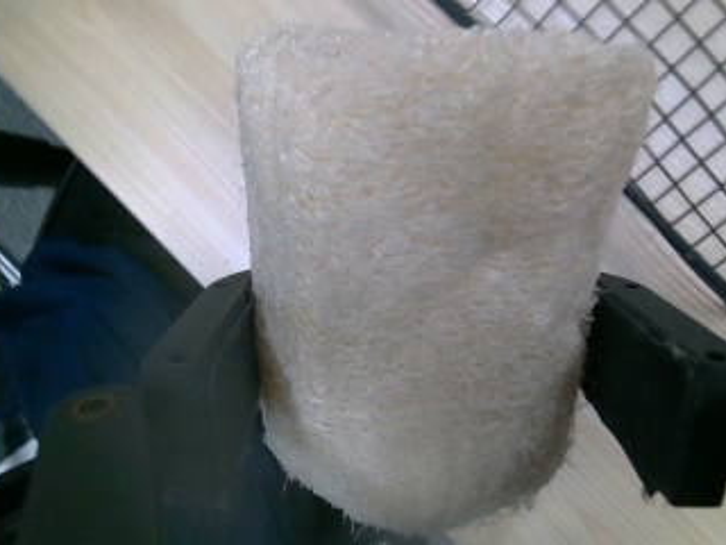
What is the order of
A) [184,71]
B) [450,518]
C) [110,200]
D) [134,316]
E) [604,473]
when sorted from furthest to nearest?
[110,200], [134,316], [184,71], [604,473], [450,518]

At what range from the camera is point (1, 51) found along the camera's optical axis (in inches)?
12.04

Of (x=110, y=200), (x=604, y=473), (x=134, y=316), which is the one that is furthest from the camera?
(x=110, y=200)

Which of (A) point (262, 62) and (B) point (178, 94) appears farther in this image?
(B) point (178, 94)

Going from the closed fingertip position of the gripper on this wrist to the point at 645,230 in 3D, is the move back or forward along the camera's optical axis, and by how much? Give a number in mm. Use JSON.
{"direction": "forward", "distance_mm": 102}

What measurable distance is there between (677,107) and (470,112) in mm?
191

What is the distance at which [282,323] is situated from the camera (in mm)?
78

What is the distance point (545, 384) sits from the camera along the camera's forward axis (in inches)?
3.02

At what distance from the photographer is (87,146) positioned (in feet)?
0.99

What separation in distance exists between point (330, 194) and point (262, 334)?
32 millimetres

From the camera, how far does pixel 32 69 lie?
301mm

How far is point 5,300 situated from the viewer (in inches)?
16.27

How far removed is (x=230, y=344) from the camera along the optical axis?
7.6 cm

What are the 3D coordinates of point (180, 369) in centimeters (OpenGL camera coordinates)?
(-2.5, -1.3, -6.7)

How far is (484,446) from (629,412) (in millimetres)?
25

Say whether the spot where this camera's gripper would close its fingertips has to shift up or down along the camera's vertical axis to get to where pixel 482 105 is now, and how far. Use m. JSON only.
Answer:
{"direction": "up", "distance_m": 0.028}

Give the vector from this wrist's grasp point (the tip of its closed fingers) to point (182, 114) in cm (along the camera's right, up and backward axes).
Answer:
(-11.2, 9.6, -16.3)

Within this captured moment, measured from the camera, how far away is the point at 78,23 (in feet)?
0.93

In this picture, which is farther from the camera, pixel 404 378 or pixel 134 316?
pixel 134 316

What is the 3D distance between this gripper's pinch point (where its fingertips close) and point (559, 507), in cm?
20.6

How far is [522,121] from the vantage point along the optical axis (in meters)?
0.06

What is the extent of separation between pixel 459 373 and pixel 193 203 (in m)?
0.25

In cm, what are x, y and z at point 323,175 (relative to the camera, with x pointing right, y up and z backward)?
(-0.5, 1.2, -6.3)

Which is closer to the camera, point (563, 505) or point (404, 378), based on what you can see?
point (404, 378)

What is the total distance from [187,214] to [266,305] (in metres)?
0.23

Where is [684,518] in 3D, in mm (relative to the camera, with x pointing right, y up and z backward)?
(159, -122, -237)
